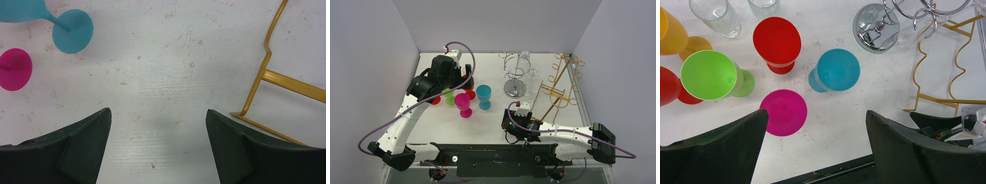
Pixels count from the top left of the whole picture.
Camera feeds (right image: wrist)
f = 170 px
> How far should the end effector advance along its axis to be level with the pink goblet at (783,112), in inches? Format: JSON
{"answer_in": 3.0}
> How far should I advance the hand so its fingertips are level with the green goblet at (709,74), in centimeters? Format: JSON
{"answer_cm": 11.9}
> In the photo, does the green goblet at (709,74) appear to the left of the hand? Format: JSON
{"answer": true}
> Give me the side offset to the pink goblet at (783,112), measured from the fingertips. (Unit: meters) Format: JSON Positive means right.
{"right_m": -0.063}
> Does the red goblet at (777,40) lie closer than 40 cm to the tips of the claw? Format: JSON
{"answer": true}
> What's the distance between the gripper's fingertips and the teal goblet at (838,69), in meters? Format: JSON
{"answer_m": 0.248}
